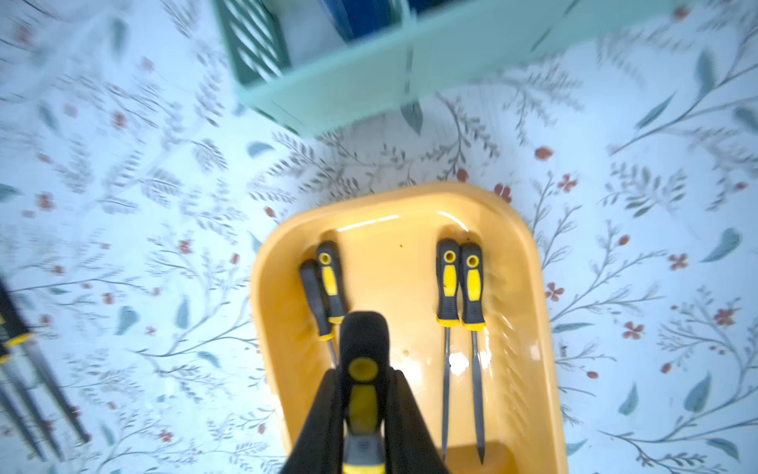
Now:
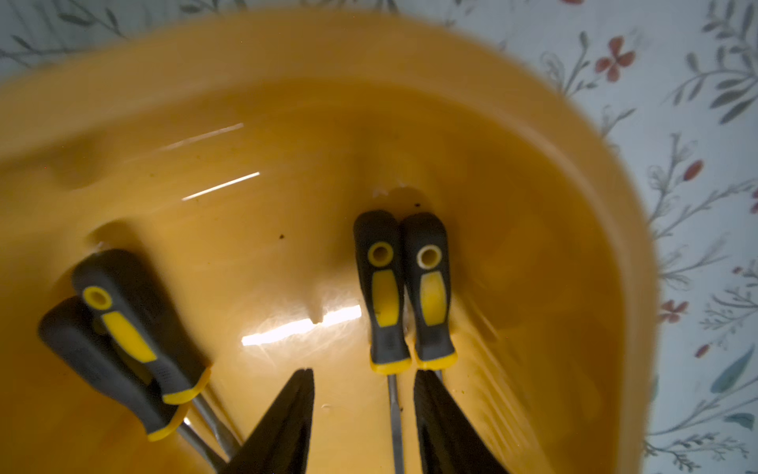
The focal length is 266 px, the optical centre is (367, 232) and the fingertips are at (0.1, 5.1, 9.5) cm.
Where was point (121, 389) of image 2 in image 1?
[317, 307]
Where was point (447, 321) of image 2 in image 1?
[480, 301]
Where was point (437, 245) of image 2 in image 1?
[476, 255]
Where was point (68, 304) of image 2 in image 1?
[310, 260]
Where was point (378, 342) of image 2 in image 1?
[442, 305]
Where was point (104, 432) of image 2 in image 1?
[300, 331]
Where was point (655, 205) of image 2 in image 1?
[604, 257]
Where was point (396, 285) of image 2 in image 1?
[456, 274]
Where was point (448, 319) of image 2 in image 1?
[481, 300]
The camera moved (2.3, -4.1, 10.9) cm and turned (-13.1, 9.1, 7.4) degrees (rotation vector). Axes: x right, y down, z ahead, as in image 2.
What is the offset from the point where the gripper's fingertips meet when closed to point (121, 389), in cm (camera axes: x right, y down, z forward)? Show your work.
Match in image 1: (317, 307)
Lens distortion: small
Corrected for the turn = (317, 307) rotated by (13.1, -9.1, -7.4) degrees = (281, 255)
Shift in x = 281 - 121 = 160 px
Pixels from centre = 281 - 367 = -86 px
Depth = (focal length · move right - pixels from centre · move ahead) / shift = (266 · 2.3 - (-86) · 10.9) / 160 = (611.8 - (-937.4)) / 160 = 1549.2 / 160 = 9.7 cm
Right of the camera ≈ -9.0 cm
Down from the camera ≈ 5.4 cm
From the fingertips = (right, down, depth) - fingertips = (-9.0, 5.4, 9.7) - (0.1, 5.1, 9.5) = (-9.1, 0.3, 0.2) cm
Would closing now pinch that exact spot? no
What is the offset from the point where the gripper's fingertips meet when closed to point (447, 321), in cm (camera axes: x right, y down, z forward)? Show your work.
Match in image 1: (480, 301)
Lens distortion: small
Corrected for the turn = (480, 301) rotated by (13.1, -9.1, -7.4) degrees = (434, 226)
Shift in y = 226 - 321 = -95 px
Pixels from centre = 226 - 232 = -6 px
Depth = (focal length · move down - pixels from centre · move ahead) / shift = (266 · (-4.1) - (-6) · 10.9) / (-95) = (-1090.6 - (-65.4)) / (-95) = -1025.2 / (-95) = 10.8 cm
Right of the camera ≈ 3.2 cm
Down from the camera ≈ 3.3 cm
From the fingertips = (right, down, depth) - fingertips = (3.2, 3.3, 10.8) - (0.1, 5.1, 9.5) = (3.1, -1.8, 1.3) cm
Would closing now pinch that exact spot? no
